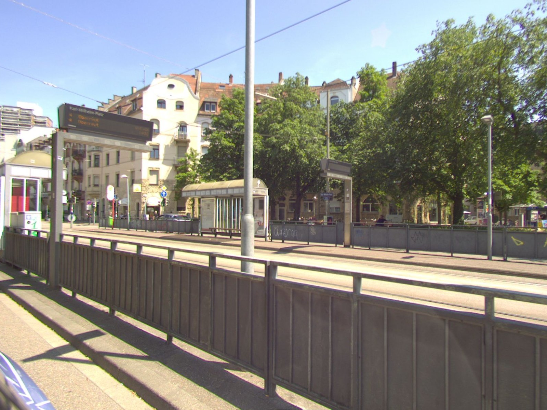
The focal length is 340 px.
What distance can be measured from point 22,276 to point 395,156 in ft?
60.1

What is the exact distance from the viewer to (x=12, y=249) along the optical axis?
27.2 feet

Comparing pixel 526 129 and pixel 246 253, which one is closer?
pixel 246 253

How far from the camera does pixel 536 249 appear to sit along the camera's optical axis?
29.7ft

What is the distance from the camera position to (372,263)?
999 cm

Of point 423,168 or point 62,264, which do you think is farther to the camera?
point 423,168

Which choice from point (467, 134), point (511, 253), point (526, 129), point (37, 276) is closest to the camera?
point (37, 276)

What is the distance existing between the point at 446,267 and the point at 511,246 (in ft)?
7.69

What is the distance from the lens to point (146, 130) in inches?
282

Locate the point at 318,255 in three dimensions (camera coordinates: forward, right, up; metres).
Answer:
(11.63, 1.56, -1.68)

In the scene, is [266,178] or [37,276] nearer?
[37,276]

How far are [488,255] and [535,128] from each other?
894 centimetres

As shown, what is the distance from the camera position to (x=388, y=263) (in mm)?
9958

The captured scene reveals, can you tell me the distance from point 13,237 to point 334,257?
871cm

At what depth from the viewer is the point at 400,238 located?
1166 centimetres

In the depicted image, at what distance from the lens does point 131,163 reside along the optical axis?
49.1 m

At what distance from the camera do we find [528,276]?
7.60 metres

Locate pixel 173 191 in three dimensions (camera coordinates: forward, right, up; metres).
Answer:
(47.20, -13.66, 1.80)

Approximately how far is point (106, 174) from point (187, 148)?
52.0 ft

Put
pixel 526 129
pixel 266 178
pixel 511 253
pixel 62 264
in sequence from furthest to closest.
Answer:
1. pixel 266 178
2. pixel 526 129
3. pixel 511 253
4. pixel 62 264

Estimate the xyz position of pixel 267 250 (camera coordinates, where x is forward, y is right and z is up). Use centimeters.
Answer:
(1329, -21, -174)

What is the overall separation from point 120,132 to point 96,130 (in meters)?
0.45

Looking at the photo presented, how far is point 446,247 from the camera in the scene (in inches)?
420
